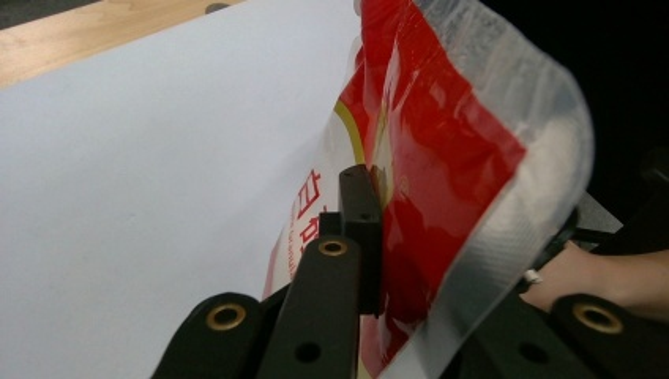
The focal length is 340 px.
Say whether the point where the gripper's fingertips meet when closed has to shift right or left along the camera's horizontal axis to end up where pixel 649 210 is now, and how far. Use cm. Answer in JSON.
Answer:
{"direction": "right", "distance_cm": 44.2}

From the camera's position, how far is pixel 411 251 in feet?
0.251

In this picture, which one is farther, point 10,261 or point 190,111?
point 190,111

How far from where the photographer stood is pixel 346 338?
53 mm

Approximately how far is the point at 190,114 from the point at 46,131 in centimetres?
11.5

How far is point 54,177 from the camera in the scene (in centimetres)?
27.0

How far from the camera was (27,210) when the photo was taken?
0.252 m

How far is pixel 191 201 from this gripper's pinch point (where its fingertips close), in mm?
231

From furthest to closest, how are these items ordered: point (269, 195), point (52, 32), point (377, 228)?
1. point (52, 32)
2. point (269, 195)
3. point (377, 228)

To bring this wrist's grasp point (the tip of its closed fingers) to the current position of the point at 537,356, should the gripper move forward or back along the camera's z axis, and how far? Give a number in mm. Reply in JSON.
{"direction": "back", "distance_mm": 60}

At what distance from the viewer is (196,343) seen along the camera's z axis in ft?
0.177

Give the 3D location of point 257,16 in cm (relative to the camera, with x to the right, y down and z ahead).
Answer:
(-10.0, -22.6, 44.4)

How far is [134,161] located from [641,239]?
675mm

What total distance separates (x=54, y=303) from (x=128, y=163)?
0.394 ft

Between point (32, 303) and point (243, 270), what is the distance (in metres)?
0.139

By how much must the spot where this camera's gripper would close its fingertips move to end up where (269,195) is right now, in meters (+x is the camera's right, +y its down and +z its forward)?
(-0.072, 0.003, 0.216)

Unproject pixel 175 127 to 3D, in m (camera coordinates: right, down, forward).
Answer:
(-0.153, -0.060, 0.329)

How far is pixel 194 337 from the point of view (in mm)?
55

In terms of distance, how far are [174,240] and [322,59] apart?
11.62 inches

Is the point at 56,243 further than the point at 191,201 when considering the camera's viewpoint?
No

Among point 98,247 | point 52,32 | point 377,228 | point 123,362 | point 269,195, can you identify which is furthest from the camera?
point 52,32

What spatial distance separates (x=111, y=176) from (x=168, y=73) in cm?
13.1

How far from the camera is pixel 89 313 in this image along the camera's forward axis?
0.235 metres

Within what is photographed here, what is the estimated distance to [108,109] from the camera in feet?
1.027

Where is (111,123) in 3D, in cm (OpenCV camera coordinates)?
(-20.2, -6.0, 30.8)

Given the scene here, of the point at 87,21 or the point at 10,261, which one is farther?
the point at 87,21

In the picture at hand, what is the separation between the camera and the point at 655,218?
0.483 metres
